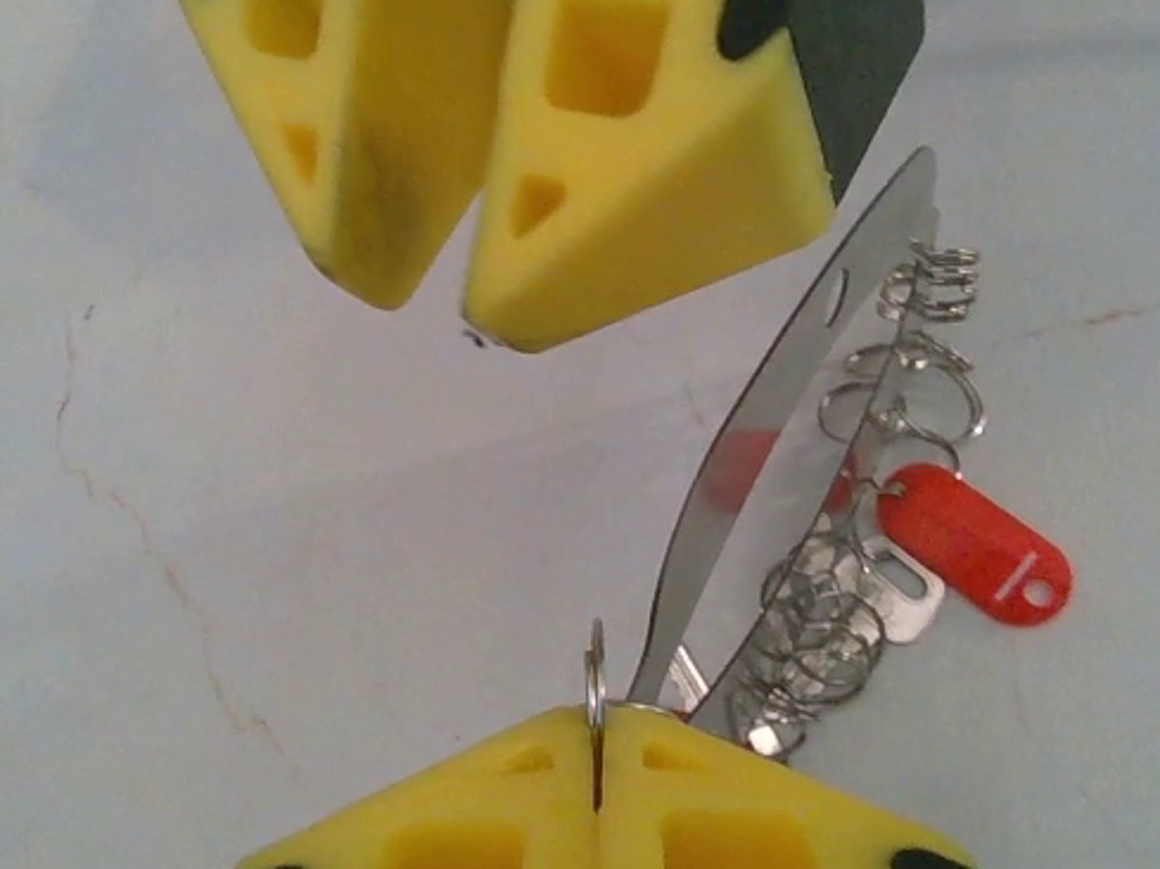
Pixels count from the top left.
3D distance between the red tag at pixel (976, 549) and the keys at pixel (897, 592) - 2.1 centimeters
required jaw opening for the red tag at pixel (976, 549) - 2.2 centimeters
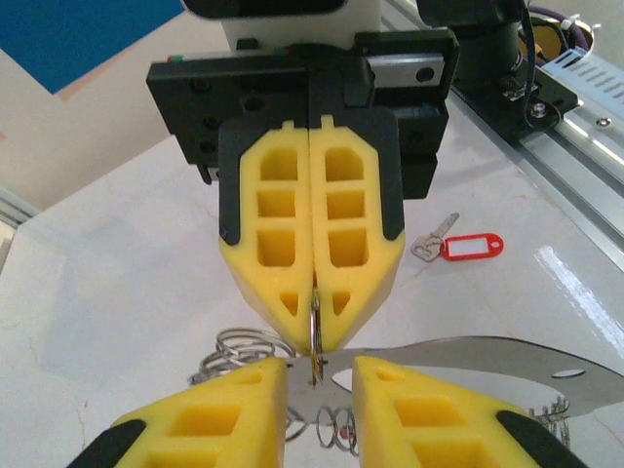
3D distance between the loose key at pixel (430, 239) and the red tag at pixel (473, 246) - 3.6 centimeters
